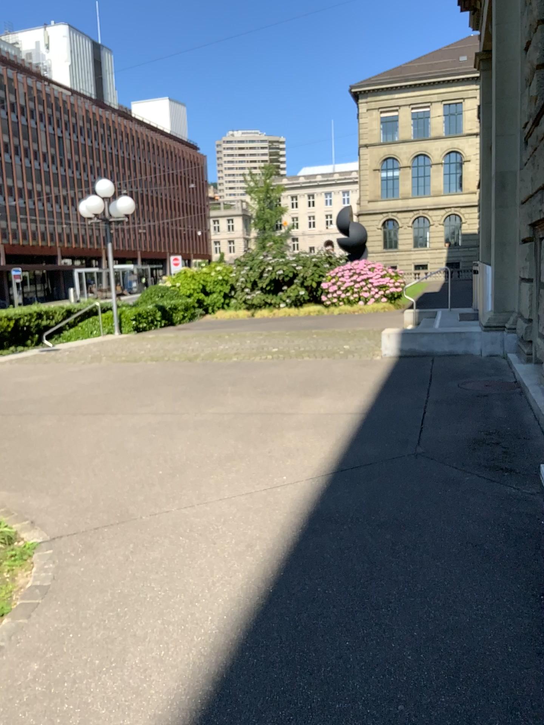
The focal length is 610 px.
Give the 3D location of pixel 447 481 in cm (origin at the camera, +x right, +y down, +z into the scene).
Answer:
(118, 85, 406)

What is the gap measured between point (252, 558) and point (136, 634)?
793 mm

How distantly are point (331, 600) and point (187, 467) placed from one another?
2081 mm

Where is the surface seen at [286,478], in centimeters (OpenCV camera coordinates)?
(11, 88, 433)

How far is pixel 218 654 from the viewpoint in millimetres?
2430

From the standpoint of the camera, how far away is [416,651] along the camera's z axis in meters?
2.37

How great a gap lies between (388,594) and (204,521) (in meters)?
1.31

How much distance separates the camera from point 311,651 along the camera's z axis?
2408 mm

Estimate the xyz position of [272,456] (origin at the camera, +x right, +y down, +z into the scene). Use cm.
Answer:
(1, 81, 483)

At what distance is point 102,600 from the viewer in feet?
9.34

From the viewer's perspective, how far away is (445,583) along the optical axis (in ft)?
9.32

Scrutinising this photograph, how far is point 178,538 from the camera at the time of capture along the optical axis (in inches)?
136

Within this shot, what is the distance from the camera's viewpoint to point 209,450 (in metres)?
4.99

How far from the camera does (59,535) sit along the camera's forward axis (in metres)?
3.53

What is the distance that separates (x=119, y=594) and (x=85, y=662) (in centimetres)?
49

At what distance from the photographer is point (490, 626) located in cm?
251
